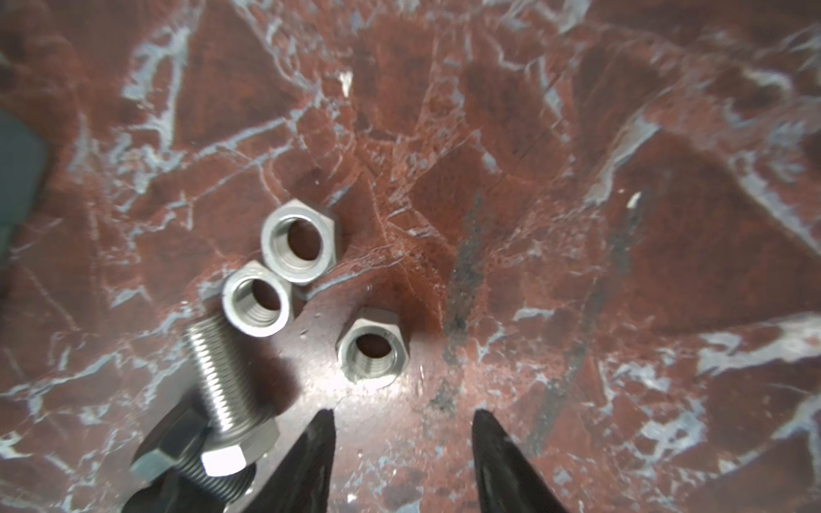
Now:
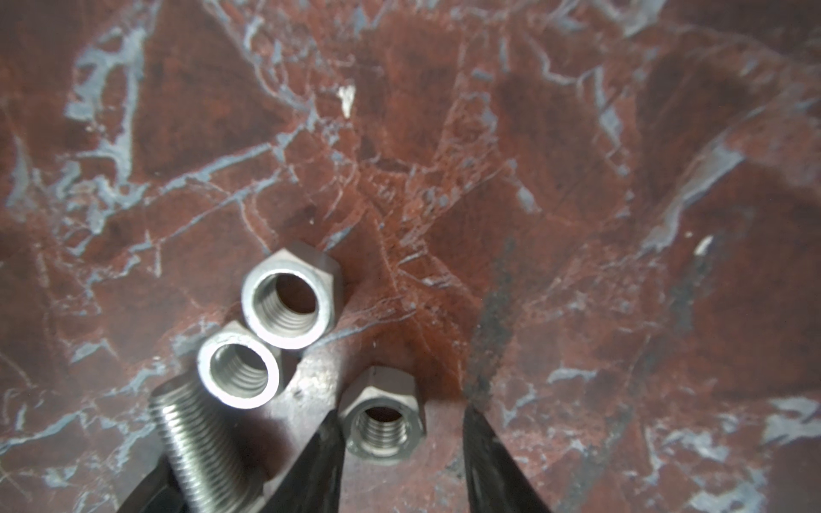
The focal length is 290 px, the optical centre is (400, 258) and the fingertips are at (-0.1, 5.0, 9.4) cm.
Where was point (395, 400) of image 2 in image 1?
[381, 328]
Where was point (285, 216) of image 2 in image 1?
[296, 178]
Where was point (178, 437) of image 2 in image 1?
[204, 360]
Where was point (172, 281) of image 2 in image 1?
[201, 233]
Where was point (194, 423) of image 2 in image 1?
[217, 350]
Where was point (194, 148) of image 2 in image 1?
[224, 122]
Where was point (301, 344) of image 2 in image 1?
[307, 278]
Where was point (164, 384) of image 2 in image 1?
[190, 323]
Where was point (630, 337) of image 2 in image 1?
[579, 280]
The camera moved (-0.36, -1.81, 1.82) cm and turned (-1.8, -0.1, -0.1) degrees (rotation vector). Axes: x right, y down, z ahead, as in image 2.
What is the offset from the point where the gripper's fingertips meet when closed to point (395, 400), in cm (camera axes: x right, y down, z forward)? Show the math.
Same point in image 1: (381, 328)
Lens distortion: small
Corrected for the turn = (381, 328) rotated by (1.8, 0.1, 0.1) degrees = (382, 318)
Disparity in y = 318 - 400 = -82 px
Pixels from centre = 318 - 258 = 60 px
Depth = (focal length * move down - pixels from centre * move ahead) / disparity = (290 * (-1.81) - 60 * 1.82) / (-82) = (-524.9 - 109.2) / (-82) = -634.1 / (-82) = 7.7 cm
Right of the camera: about -0.1 cm
Down from the camera: about 3.6 cm
Offset = (right, down, depth) - fingertips = (-0.1, 3.6, 7.7) - (-0.1, 5.0, 9.4) = (0.0, -1.4, -1.7) cm
Between the fingers? no
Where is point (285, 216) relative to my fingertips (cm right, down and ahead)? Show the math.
Same point in image 1: (296, 178)
Lens distortion: small
Corrected for the turn = (296, 178) rotated by (1.8, 0.1, 0.1) degrees = (296, 168)
Disparity in y = 168 - 216 = -48 px
Pixels from centre = 168 - 258 = -90 px
Depth = (focal length * move down - pixels from centre * move ahead) / disparity = (290 * (-1.81) - (-90) * 1.82) / (-48) = (-524.9 - (-163.8)) / (-48) = -361.1 / (-48) = 7.5 cm
Right of the camera = (x - centre x) * depth / focal length = (285 - 400) * 7.5 / 290 = -3.0 cm
Down from the camera = (y - centre y) * depth / focal length = (216 - 258) * 7.5 / 290 = -1.1 cm
Offset = (right, down, depth) - fingertips = (-3.0, -1.1, 7.5) - (-0.1, 5.0, 9.4) = (-2.9, -6.1, -1.9) cm
Between the fingers? no
